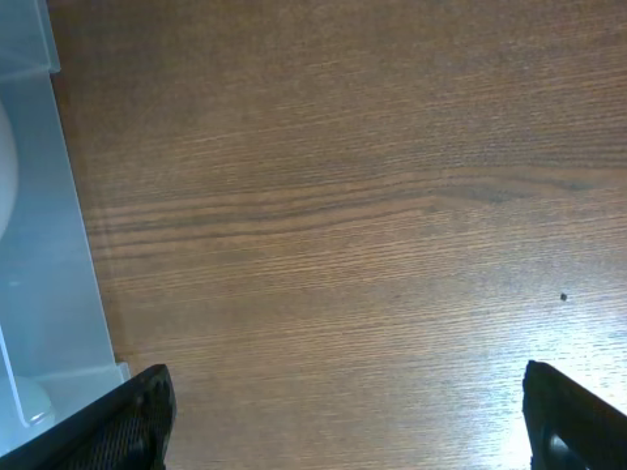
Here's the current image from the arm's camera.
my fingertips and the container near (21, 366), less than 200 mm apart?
No

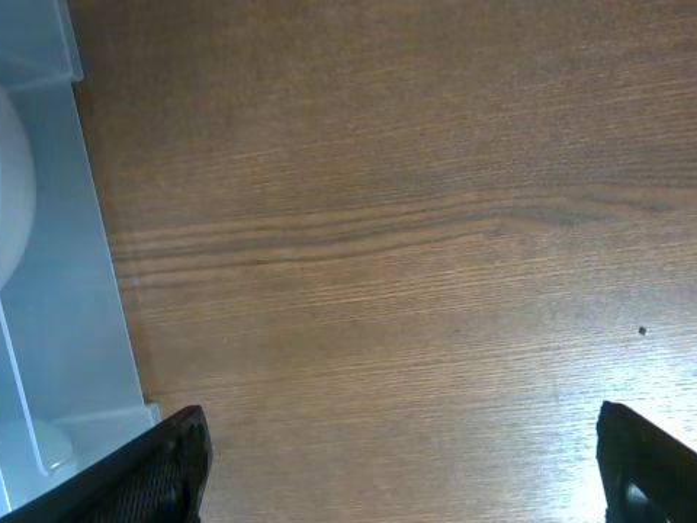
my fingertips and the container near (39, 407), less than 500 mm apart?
Yes

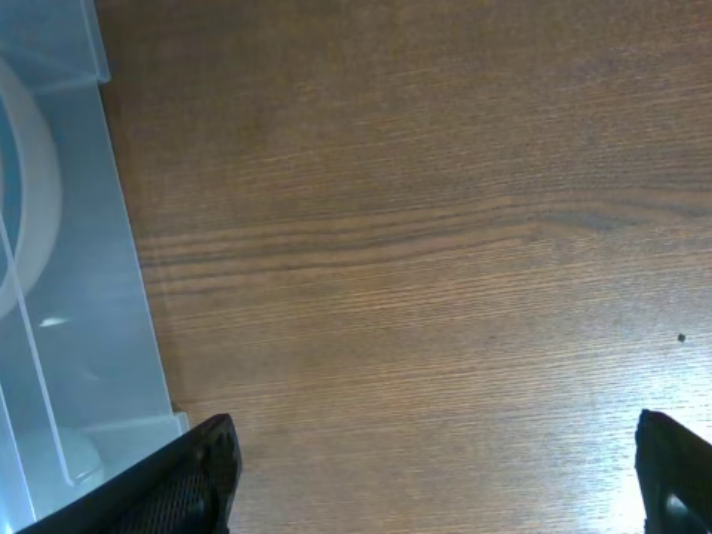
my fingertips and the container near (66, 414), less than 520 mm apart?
Yes

